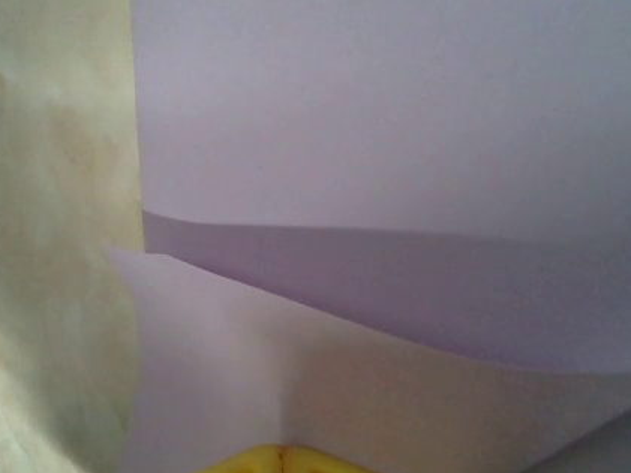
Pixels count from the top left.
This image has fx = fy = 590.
quick q: point 328,469 under 4 cm from the cam? Answer yes or no. Answer: No
quick q: point 510,117 under 10 cm from the cam? Answer yes or no. Answer: Yes
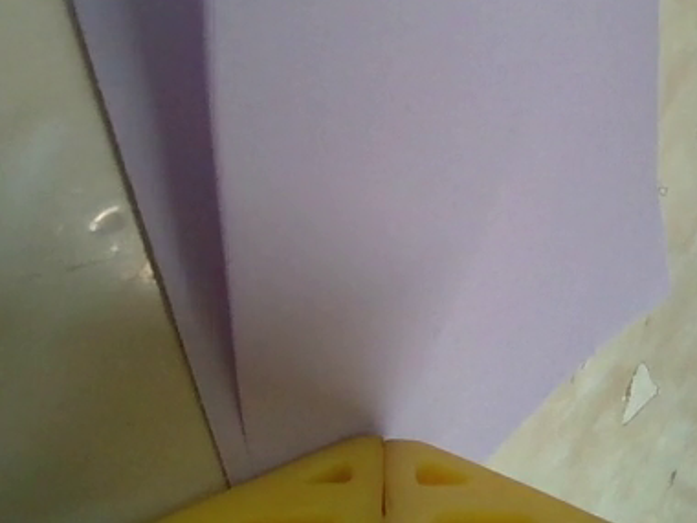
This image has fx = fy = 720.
quick q: point 299,503 under 4 cm from the cam? Answer yes or no. Answer: No
quick q: point 587,301 under 8 cm from the cam? Answer yes or no. Answer: No
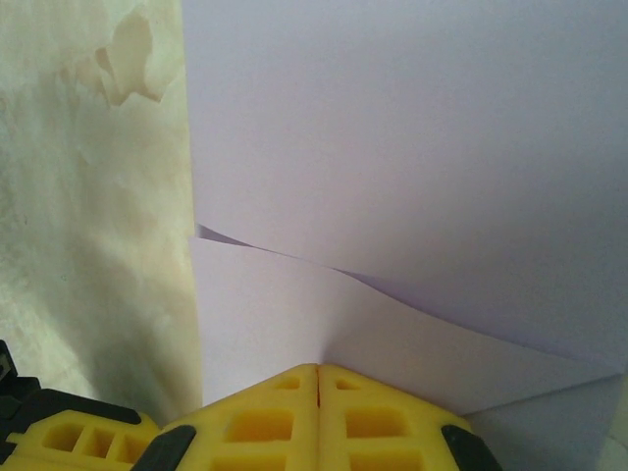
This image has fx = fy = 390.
quick q: point 50,147 under 8 cm from the cam? Answer yes or no. Answer: No
quick q: point 175,184 under 7.2 cm from the cam? Answer yes or no. Answer: No
